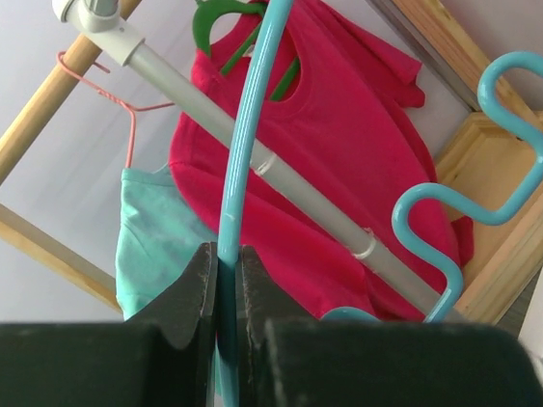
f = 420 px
How far is the spot at (183, 119) located from the spot at (45, 99), in centimetres? ~16.5 cm.
Which one is less deep in the scene, the spot at (35, 274) or the spot at (183, 119)? The spot at (183, 119).
Work out how far the spot at (45, 99) is from the camera's viewpoint. In centimetres, please. ~42.3 cm.
The spot at (186, 223) is how far from the spot at (35, 274), in centimetres? ~34.4 cm.
Is the spot at (366, 9) more distant from the camera than 120 cm? No.
What is the distance between the camera and the spot at (204, 182), in centimetres? ~36.6 cm.
Can you tell if the spot at (309, 33) is more than 30 cm away from the camera? Yes.
How far back from the lens is the spot at (186, 223), in centimetres? ~36.7 cm.
